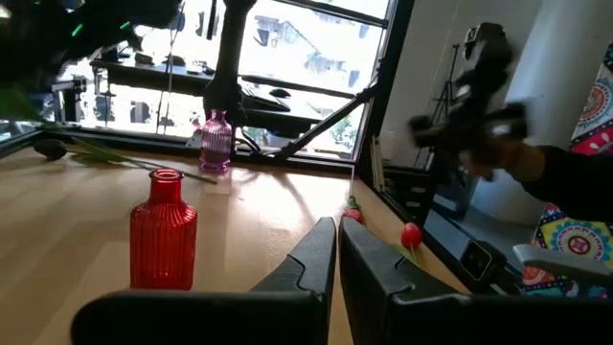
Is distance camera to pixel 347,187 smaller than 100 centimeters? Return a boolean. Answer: true
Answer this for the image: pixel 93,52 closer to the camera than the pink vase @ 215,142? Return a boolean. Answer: true
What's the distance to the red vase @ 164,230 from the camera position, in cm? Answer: 28.3 centimeters
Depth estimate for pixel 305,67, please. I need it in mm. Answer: 3438 millimeters
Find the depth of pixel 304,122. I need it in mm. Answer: 1141 millimeters
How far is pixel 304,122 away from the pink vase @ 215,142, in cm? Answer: 54.3 centimeters
